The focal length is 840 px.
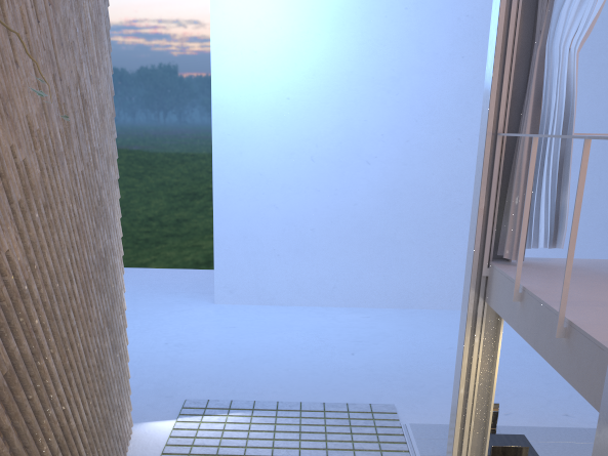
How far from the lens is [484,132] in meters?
3.64

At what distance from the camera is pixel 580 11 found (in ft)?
11.7

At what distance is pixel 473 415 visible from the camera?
3.72 meters

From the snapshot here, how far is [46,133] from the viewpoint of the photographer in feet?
9.94

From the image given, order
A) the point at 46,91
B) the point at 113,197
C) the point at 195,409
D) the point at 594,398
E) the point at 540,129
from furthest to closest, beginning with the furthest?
1. the point at 195,409
2. the point at 113,197
3. the point at 540,129
4. the point at 46,91
5. the point at 594,398

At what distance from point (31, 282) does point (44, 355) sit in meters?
0.29

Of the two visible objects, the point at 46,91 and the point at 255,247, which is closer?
the point at 46,91

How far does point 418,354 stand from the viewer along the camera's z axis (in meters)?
7.86

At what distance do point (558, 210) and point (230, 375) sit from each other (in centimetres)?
394

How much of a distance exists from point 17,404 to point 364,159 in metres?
7.71

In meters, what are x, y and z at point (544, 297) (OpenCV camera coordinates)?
(0.79, 0.23, 2.84)

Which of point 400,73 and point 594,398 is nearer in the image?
point 594,398

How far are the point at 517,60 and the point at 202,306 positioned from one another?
6656mm

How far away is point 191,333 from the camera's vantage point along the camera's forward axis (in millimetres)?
8468

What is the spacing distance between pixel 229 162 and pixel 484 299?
644 centimetres

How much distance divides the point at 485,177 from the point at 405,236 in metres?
6.32

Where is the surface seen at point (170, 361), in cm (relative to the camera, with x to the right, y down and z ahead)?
(-116, 113, 739)

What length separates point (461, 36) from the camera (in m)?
9.72

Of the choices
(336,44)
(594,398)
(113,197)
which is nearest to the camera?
(594,398)

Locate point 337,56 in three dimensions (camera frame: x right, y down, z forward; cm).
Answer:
(34, -165, 974)

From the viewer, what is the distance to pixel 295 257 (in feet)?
32.6

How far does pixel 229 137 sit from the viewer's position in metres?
9.82
